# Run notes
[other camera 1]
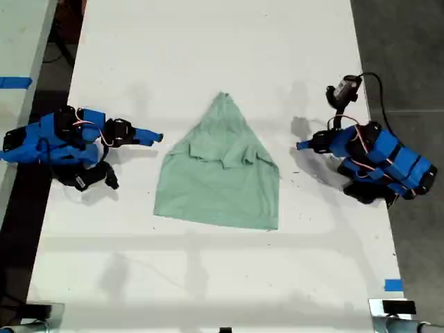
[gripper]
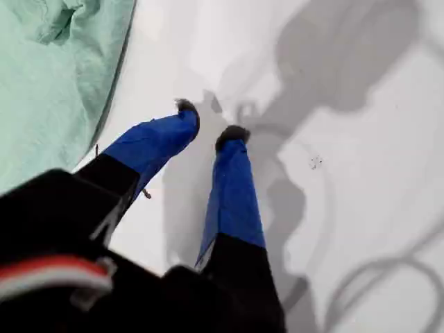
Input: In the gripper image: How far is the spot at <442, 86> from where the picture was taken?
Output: 0.129 meters
